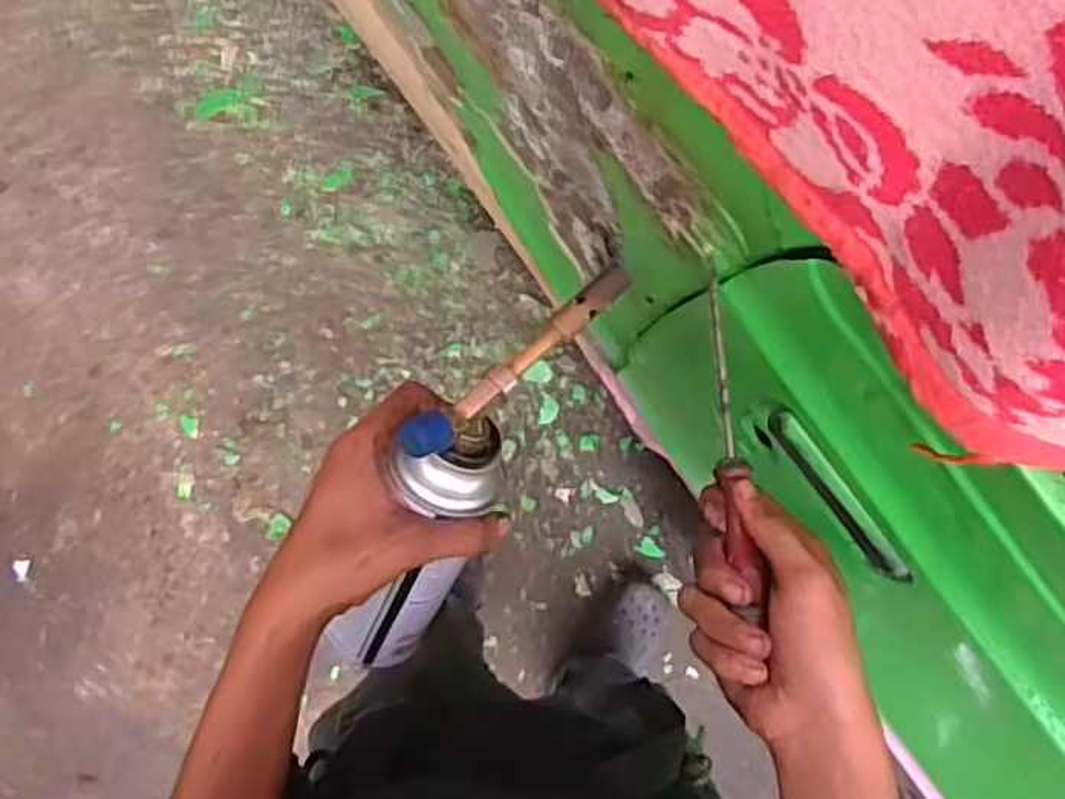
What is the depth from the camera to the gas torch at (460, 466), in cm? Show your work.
Edge pixels: (610, 264), (373, 670)
Real span across the view ≈ 24.7 cm
Apparent span = sqrt((610 - 373)^2 + (670 - 264)^2) = 470 px
Focal length ≈ 900 px
Depth = focal length * real span / apparent span = 900 * 24.7 / 470 = 47.3 cm
